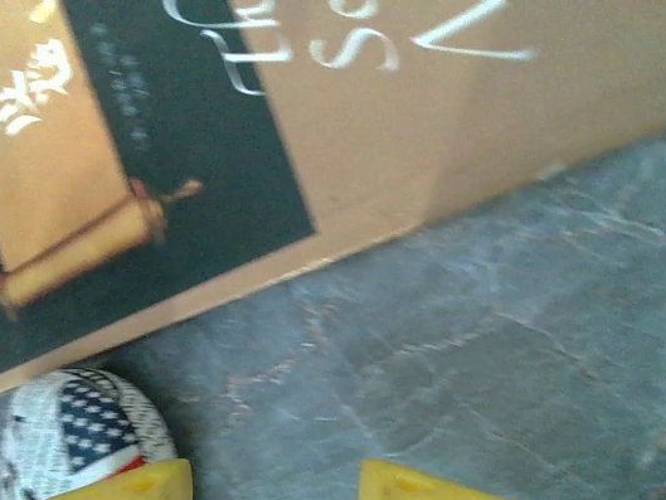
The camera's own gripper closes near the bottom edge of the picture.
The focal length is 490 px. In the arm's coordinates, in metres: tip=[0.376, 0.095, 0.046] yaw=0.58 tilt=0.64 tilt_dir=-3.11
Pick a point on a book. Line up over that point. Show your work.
Book: at (181, 151)
Where the gripper would land: (338, 433)
Gap right in the image ≈ -0.031 m
Gap up in the image ≈ 0.066 m
Image right, in the arm's axes = (cos(yaw), sin(yaw)) = (cos(0.58), sin(0.58)) = (0.836, 0.548)
Image up, in the arm's axes = (-sin(yaw), cos(yaw)) = (-0.548, 0.836)
Move = gap right × image right + gap up × image up = -0.031 × (0.836, 0.548) + 0.066 × (-0.548, 0.836) = (-0.062, 0.038) m
Goal = tip + move = (0.376, 0.095) + (-0.062, 0.038) = (0.314, 0.133) m
Distance to move = √((-0.062)² + 0.038²) = 0.073 m
Lined up to begin with (within 0.02 m)? 0.073 ≥ 0.02, so no
